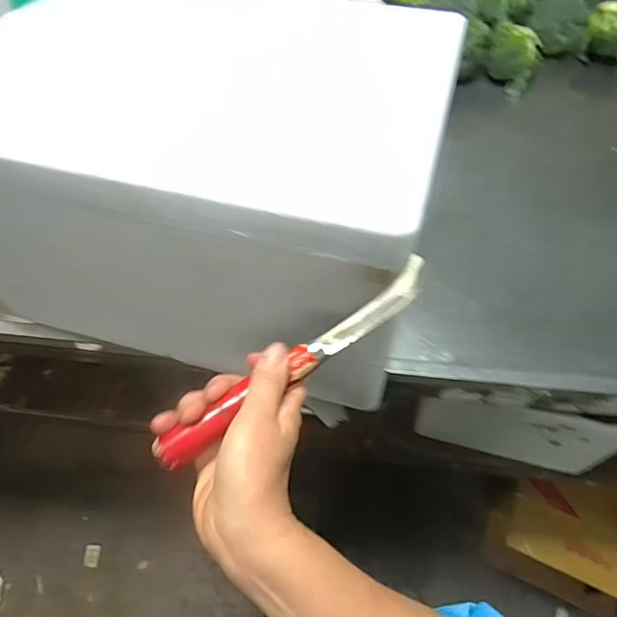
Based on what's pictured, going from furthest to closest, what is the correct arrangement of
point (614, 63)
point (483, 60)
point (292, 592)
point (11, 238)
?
1. point (614, 63)
2. point (483, 60)
3. point (11, 238)
4. point (292, 592)

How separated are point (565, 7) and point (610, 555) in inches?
47.54

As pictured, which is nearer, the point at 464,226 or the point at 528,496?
the point at 464,226

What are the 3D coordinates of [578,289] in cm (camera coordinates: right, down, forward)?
(40.3, -2.8, 68.9)

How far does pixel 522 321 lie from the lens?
2.283 feet

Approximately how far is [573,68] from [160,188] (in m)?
1.02

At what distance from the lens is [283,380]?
0.30 metres

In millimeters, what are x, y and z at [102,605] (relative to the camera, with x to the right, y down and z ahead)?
(-523, 755, 1172)

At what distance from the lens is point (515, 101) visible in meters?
0.99

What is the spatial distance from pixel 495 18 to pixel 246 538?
1.18 metres

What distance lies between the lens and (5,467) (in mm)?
1310

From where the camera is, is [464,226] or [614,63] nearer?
[464,226]

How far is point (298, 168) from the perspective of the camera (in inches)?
30.03

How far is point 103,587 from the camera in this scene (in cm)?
119.1

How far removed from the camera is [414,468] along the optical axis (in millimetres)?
1257

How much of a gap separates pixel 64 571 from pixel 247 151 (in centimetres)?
118.1

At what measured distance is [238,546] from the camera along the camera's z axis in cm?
24.7

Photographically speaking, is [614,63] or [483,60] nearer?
[483,60]

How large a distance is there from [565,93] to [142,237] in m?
0.94

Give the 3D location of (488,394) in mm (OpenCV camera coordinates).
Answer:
(245, 117, 627)

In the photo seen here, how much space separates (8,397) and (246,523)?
107.0cm

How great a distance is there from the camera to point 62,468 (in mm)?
1303

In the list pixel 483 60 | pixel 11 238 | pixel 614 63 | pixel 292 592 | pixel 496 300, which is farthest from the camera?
pixel 614 63
